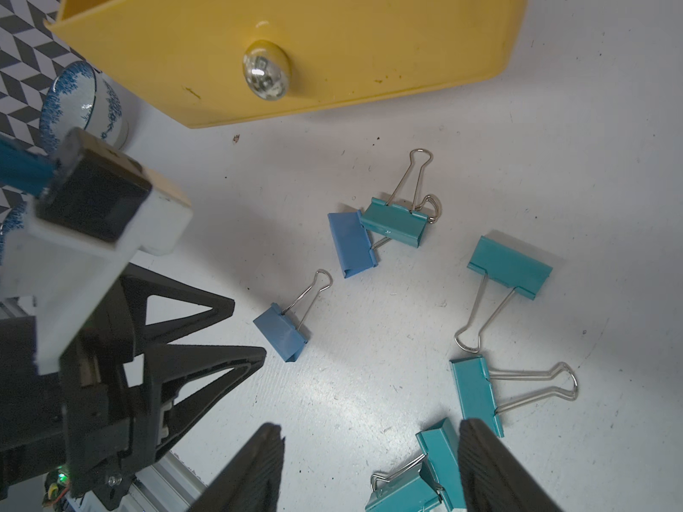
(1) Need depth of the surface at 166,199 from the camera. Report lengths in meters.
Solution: Depth: 0.131 meters.
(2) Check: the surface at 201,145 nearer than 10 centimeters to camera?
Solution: no
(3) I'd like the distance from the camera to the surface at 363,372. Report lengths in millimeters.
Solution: Around 233 millimeters.
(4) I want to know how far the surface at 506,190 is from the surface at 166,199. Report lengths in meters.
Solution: Around 0.224 meters.
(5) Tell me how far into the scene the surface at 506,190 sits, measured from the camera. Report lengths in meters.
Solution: I'd estimate 0.219 meters.
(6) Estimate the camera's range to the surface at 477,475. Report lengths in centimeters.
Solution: I'd say 7.3 centimeters.
